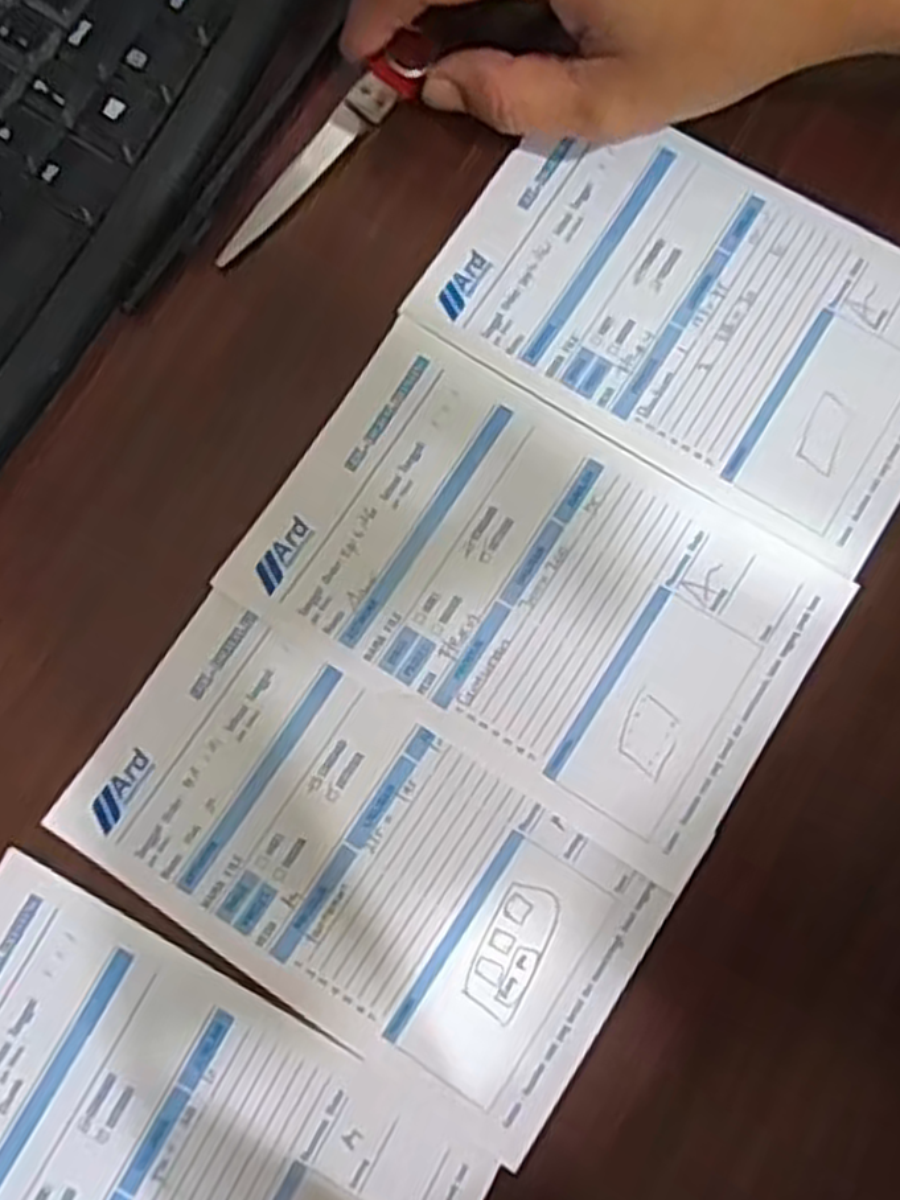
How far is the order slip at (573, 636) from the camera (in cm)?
30.1
